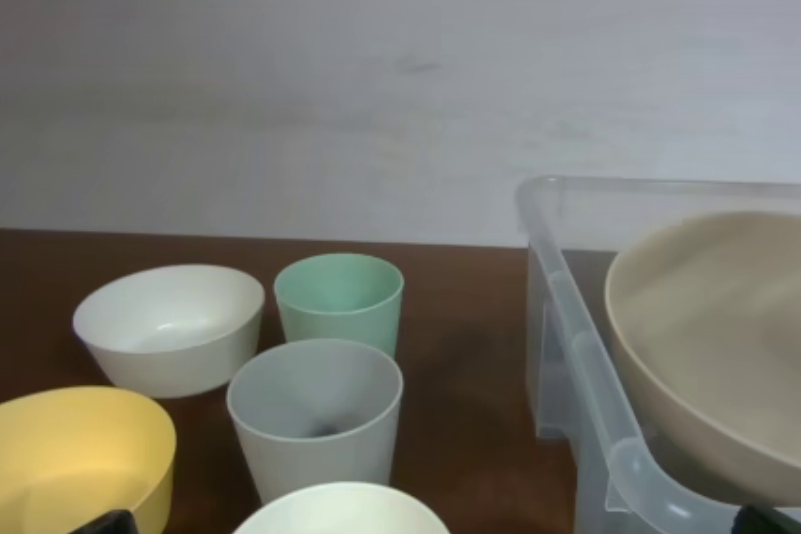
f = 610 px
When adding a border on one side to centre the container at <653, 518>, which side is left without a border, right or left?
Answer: left
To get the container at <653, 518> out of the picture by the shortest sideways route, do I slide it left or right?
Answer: right
